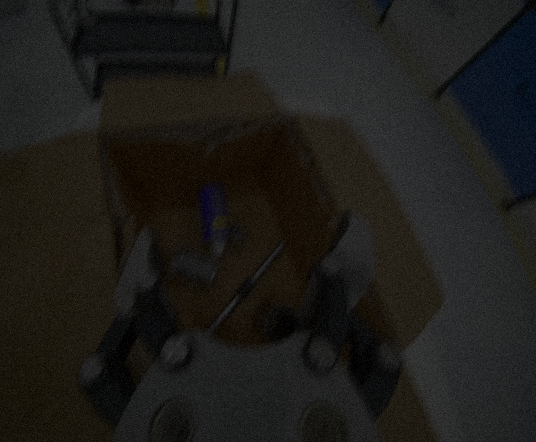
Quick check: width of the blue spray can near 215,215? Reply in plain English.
Something like 43 millimeters.
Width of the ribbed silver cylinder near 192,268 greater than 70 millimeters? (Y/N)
N
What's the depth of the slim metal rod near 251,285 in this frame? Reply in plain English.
That's 318 millimeters.
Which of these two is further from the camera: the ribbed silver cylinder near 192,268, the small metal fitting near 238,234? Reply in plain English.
The small metal fitting lies farther out.
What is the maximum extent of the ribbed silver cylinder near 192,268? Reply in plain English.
around 67 millimeters
